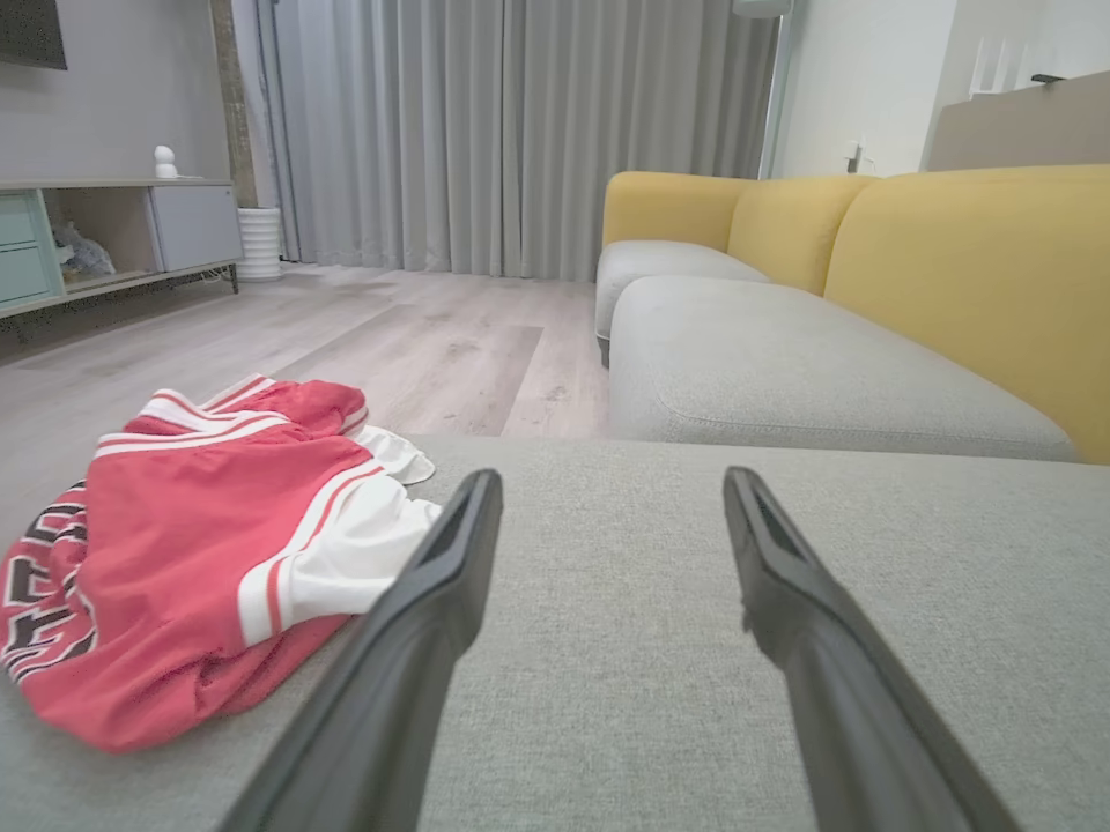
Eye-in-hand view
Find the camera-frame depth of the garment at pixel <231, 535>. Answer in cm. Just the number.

26.4

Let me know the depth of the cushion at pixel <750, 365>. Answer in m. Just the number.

0.766

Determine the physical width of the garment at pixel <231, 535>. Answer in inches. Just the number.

8.8

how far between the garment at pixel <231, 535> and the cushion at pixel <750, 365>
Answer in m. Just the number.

0.641

